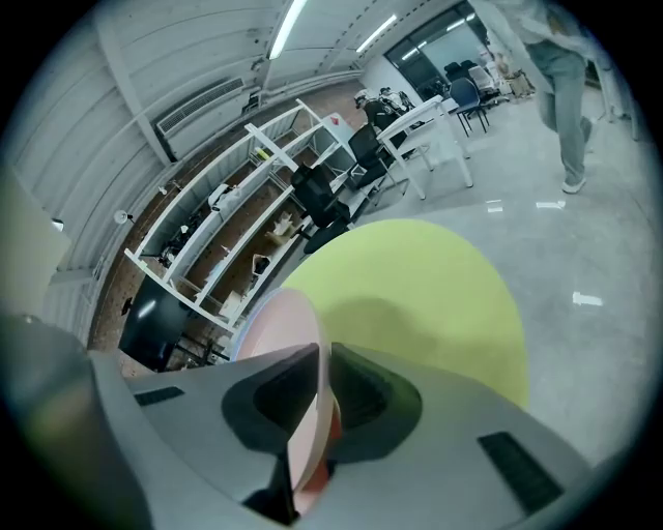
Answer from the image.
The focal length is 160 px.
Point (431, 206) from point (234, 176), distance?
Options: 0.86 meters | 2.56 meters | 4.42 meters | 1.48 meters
2.56 meters

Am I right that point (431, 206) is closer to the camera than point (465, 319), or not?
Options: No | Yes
No

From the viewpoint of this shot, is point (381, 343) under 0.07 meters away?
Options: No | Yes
No

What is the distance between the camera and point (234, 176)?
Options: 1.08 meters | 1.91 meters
1.91 meters

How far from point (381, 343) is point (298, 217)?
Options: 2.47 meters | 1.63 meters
2.47 meters

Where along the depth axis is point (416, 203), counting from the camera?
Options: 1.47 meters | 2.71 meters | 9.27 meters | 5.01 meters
1.47 meters

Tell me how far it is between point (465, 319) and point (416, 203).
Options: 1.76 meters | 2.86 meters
1.76 meters

